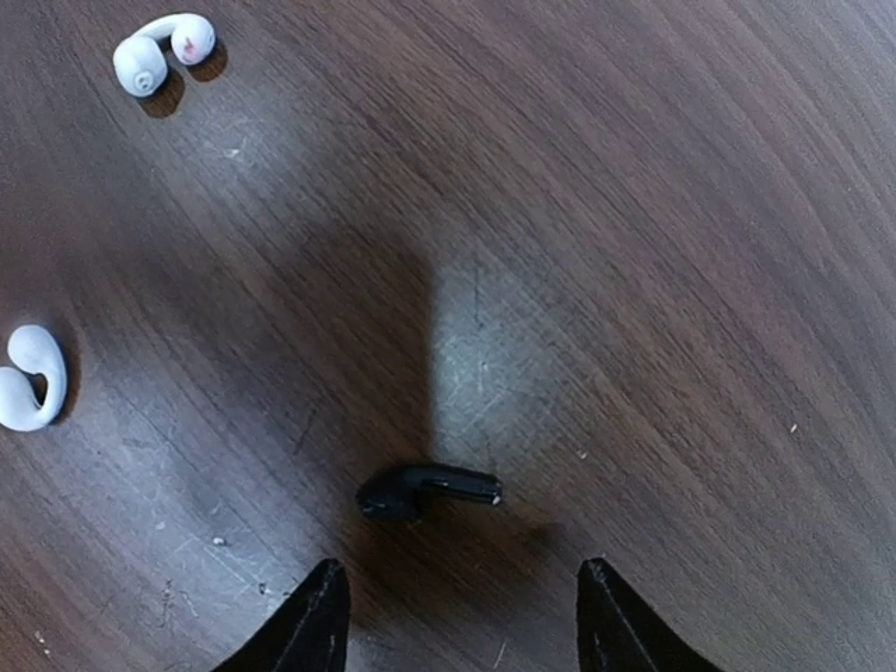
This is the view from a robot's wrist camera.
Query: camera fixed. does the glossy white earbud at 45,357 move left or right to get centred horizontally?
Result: Right
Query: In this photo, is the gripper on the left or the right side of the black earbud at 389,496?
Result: Right
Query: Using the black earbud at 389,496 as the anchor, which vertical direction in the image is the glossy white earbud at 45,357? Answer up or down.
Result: Up
